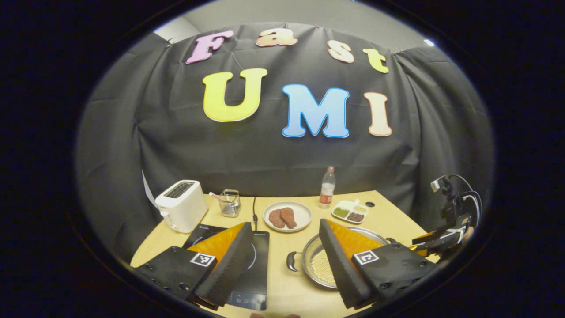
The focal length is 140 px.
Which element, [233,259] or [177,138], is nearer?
[233,259]

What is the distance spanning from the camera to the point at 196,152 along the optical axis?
65.6cm

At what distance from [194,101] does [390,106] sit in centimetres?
117.4

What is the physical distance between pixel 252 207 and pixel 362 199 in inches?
23.36

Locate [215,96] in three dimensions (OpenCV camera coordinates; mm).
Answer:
(-337, -367, 586)

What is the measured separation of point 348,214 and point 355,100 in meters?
0.673

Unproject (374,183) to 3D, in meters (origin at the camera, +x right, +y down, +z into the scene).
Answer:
(0.616, 0.175, 0.776)

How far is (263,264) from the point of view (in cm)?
29.3

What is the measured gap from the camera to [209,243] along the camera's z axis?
87mm

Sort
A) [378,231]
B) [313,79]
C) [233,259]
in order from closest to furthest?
[233,259] < [378,231] < [313,79]

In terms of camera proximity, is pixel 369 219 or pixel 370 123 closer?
pixel 369 219

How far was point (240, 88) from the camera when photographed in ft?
1.972

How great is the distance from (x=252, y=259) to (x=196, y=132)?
682 millimetres

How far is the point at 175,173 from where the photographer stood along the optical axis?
67.6 cm

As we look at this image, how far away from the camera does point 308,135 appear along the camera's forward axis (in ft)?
2.260

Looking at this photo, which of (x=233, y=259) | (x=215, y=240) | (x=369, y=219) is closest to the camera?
(x=233, y=259)

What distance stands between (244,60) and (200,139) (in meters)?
0.538

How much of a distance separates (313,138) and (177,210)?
27.88 inches

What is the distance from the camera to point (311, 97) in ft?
2.056

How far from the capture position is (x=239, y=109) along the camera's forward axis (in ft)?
2.045

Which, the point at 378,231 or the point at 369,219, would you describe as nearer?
the point at 378,231

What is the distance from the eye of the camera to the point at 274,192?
0.782 metres

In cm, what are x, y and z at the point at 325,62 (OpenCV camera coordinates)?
(23.8, -61.5, 57.0)
